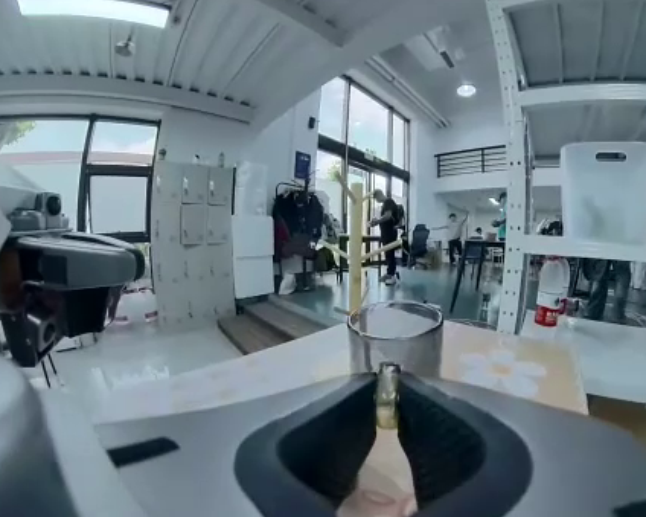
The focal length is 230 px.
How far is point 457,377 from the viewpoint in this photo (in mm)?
333

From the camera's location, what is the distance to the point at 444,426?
59 millimetres

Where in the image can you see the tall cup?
[393,331]

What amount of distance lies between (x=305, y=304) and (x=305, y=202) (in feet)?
4.423

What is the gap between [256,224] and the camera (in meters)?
2.923

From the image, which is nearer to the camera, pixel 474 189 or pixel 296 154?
pixel 296 154

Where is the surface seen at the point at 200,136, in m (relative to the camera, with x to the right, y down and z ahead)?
(-1.633, -1.523, 2.746)

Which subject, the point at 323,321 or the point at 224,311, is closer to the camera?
the point at 323,321

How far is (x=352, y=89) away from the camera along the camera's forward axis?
4290mm

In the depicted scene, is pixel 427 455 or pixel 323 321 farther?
pixel 323 321

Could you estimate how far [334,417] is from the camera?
2.90 inches

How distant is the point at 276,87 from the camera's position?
2448mm

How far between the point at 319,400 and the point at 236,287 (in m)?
3.024

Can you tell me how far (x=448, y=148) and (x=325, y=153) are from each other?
3.777 meters

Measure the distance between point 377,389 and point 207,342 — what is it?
8.699 feet

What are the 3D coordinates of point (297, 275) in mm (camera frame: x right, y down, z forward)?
(-367, 241, 3406)

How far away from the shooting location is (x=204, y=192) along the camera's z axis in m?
2.588

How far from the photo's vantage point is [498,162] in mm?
4399
